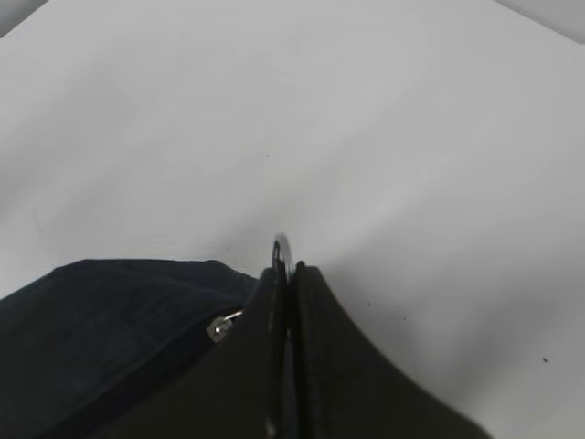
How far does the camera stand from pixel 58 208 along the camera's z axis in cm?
42.2

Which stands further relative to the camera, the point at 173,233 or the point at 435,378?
the point at 173,233

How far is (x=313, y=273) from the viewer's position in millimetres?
111

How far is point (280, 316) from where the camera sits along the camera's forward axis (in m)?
0.092

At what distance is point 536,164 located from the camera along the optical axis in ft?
0.988

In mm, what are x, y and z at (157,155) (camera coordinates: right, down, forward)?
(-125, -44, 412)

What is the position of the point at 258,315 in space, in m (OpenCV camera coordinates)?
(-0.007, 0.023, 0.091)

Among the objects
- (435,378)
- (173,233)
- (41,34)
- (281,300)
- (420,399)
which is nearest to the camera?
(420,399)

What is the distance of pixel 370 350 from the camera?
79 millimetres

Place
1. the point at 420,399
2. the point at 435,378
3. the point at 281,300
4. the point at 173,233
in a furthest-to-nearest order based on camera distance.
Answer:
the point at 173,233 → the point at 435,378 → the point at 281,300 → the point at 420,399

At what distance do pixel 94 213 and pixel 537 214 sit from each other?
35.4 cm

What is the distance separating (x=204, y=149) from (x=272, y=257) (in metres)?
0.133

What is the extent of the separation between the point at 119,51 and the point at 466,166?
0.390 metres

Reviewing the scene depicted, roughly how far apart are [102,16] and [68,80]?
96 mm

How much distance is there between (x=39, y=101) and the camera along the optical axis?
1.650 ft

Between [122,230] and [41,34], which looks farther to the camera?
[41,34]

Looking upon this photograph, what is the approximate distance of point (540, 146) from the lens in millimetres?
306

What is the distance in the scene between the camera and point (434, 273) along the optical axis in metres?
0.291

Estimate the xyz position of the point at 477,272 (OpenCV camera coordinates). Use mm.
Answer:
(115, 43, 283)

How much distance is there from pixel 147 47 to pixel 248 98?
0.158 meters

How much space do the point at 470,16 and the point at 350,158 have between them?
0.158 metres

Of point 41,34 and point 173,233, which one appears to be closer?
point 173,233

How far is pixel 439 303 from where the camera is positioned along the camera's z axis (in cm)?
28.2
